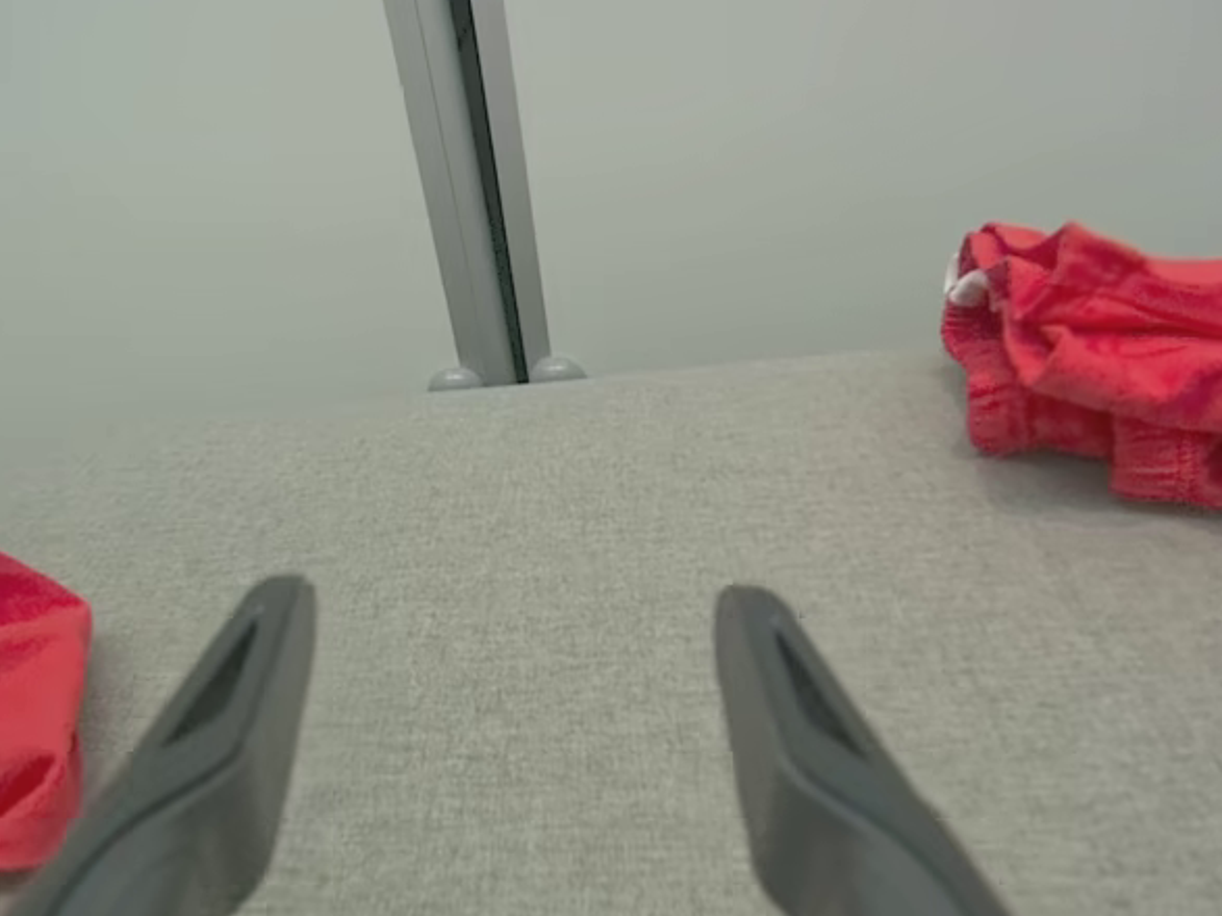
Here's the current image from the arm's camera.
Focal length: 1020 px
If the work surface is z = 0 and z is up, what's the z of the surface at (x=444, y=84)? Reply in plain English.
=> It's 0.049 m up.
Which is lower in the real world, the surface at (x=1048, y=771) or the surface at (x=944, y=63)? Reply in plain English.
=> The surface at (x=1048, y=771) is lower.
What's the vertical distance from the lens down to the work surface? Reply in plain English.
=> The camera is at 0.160 m.
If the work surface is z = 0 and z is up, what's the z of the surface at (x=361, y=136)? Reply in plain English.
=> It's 0.028 m up.
